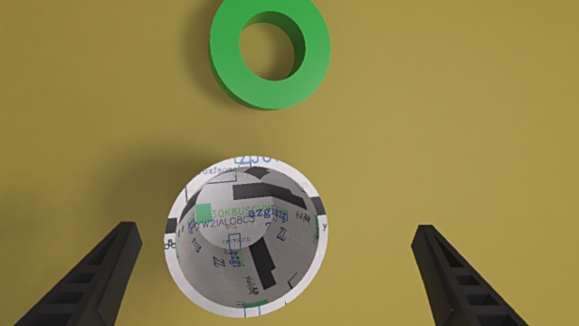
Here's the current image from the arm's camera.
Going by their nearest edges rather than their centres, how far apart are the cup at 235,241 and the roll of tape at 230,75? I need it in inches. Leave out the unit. 1
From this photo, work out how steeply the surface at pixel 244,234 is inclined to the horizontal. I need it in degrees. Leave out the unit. 0
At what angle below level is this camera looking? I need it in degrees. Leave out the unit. 74
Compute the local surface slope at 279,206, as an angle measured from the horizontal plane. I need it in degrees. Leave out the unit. 78
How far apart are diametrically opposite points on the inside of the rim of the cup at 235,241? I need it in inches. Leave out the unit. 2
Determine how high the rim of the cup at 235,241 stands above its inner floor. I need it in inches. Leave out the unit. 2
